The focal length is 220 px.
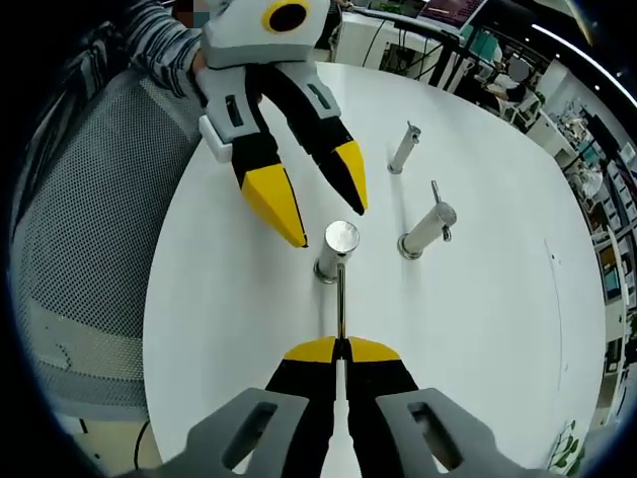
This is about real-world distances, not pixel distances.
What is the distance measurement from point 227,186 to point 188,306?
123 millimetres

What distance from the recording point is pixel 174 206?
19.1 centimetres

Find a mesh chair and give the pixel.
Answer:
[84, 229]

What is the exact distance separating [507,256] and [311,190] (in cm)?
26.2

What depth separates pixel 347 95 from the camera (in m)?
0.30

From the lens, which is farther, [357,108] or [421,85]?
[421,85]

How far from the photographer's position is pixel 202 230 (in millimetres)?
182

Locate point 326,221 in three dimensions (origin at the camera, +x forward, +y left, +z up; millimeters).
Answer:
(195, -7, 16)

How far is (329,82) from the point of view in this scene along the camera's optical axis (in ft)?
1.07

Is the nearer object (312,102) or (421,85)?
(312,102)

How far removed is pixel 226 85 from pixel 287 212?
9.0 centimetres

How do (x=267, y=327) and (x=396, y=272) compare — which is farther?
(x=396, y=272)

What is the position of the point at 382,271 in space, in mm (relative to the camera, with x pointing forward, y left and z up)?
(178, -55, -28)

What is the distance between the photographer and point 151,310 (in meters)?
0.14

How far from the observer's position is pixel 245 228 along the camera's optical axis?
186 millimetres

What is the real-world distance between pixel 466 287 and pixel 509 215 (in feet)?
0.57

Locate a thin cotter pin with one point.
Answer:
(340,300)

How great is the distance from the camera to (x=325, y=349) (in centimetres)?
9.1

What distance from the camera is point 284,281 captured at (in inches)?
6.65
